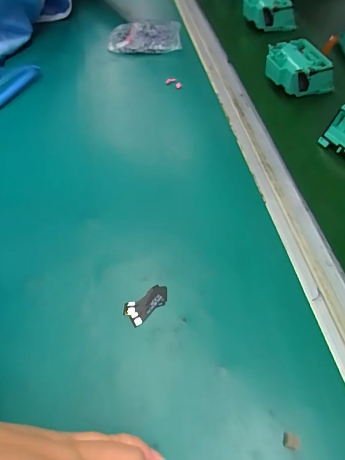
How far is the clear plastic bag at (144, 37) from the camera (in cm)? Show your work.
Endpoints: (109, 36), (180, 37)
True size ≈ 11.8 cm
Size in pixels = √((180 - 109)² + (37 - 36)²) = 71 px
Focal length ≈ 330 px
Distance = focal length × true size / size in pixels = 330 × 11.8 / 71 = 54.8 cm
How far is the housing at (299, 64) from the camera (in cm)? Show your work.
Endpoints: (265, 68), (333, 68)
True size ≈ 9.5 cm
Size in pixels = 333 - 265 = 68 px
Distance = focal length × true size / size in pixels = 330 × 9.5 / 68 = 46.1 cm
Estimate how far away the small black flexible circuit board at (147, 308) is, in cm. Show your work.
Endpoints: (129, 318), (165, 286)
True size ≈ 4.0 cm
Size in pixels = √((165 - 129)² + (318 - 286)²) = 48 px
Distance = focal length × true size / size in pixels = 330 × 4.0 / 48 = 27.5 cm
